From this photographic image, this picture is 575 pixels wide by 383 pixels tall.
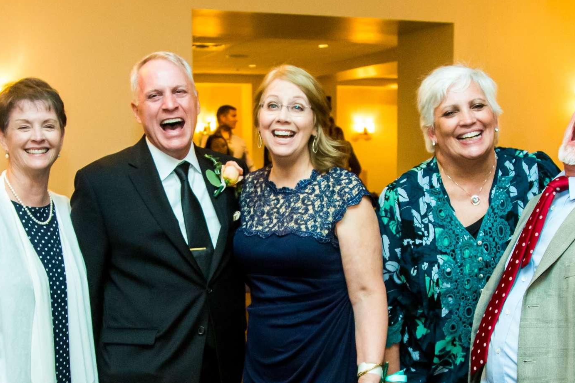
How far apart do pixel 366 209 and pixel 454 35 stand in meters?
5.83

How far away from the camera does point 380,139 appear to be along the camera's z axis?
2011 cm

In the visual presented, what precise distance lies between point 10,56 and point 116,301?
4470mm

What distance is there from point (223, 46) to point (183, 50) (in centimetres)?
548

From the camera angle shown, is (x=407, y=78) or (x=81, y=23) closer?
(x=81, y=23)

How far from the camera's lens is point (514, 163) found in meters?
2.21

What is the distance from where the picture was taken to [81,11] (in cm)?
599

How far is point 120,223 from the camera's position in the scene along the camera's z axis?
2051 mm

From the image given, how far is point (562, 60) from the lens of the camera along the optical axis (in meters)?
7.99

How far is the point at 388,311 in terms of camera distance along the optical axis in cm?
216

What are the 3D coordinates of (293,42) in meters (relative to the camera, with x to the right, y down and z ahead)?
(0.09, -2.53, 11.67)

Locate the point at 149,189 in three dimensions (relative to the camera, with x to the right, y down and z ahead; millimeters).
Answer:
(-433, -6, 2088)

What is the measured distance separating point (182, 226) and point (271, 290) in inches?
13.7

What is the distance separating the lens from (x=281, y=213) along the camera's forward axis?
2097mm

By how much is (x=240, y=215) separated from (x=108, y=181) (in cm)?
45

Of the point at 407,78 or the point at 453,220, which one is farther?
the point at 407,78

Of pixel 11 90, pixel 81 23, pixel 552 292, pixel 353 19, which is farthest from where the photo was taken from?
pixel 353 19

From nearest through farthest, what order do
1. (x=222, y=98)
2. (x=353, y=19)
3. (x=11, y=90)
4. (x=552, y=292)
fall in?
(x=552, y=292) < (x=11, y=90) < (x=353, y=19) < (x=222, y=98)

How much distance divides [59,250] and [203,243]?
442 mm

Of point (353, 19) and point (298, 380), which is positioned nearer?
point (298, 380)

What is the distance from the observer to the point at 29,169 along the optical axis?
191 centimetres

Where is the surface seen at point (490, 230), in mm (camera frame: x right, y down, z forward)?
(612, 120, 2097)

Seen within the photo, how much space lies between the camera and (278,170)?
220 cm
